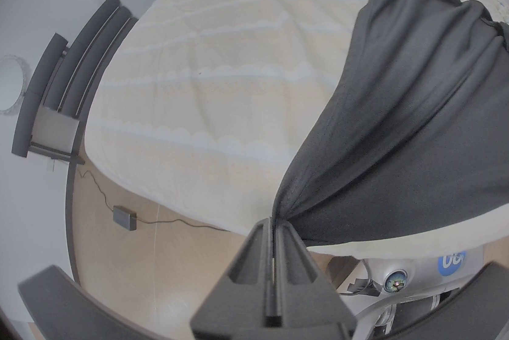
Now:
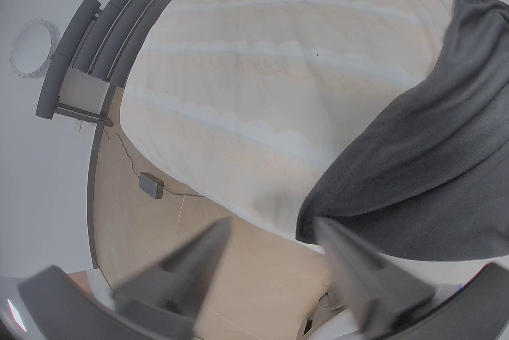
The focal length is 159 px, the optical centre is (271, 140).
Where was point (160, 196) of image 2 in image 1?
[134, 227]
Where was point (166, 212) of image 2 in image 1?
[142, 243]
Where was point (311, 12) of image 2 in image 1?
[202, 43]
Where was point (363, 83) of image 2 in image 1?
[224, 84]
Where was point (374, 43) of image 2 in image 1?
[238, 54]
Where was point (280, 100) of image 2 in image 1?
[175, 109]
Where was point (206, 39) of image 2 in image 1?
[140, 75]
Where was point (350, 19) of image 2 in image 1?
[226, 41]
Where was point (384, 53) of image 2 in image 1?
[244, 58]
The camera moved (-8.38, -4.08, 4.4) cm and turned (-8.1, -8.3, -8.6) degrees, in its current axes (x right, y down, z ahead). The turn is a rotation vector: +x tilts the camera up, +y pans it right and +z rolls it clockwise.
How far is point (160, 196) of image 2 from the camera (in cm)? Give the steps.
Match in image 1: (134, 227)
Lens distortion: too large to triangulate
Estimated depth ≈ 72.6 cm
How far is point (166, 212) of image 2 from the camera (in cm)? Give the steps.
Match in image 1: (142, 243)
Lens distortion: too large to triangulate
Estimated depth ≈ 70.3 cm
